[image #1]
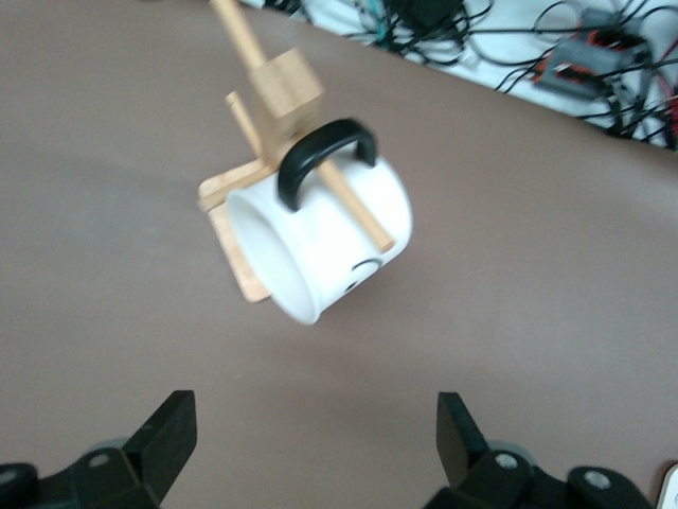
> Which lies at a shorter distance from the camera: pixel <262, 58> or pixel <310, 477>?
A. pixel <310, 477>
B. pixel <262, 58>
B
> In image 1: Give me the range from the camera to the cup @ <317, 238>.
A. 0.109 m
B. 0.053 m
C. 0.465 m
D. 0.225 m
D
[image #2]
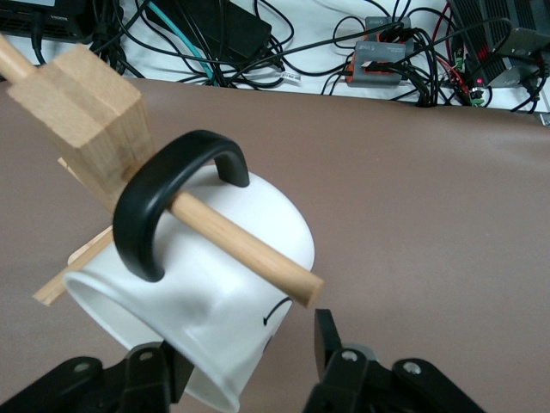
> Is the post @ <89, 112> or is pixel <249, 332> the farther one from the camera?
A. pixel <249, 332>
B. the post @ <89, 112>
A
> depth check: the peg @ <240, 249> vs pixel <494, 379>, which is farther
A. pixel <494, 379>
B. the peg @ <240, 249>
A
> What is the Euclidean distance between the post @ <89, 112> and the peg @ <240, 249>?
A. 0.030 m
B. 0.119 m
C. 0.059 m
C
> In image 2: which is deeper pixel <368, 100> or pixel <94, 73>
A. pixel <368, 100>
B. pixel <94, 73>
A
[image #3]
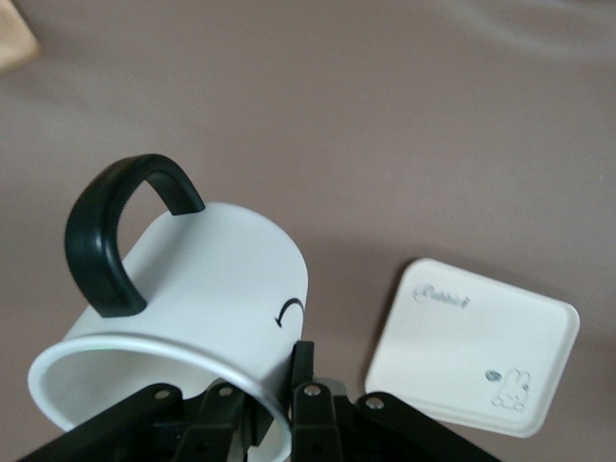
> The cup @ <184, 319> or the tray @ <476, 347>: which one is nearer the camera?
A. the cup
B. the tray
A
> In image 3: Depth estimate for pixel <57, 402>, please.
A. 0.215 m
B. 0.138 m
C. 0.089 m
B
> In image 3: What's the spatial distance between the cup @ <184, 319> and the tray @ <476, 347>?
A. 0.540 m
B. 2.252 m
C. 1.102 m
A
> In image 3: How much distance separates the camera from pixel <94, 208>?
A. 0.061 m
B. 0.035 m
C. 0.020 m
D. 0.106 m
D
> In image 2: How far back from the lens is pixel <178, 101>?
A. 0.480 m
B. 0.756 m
A
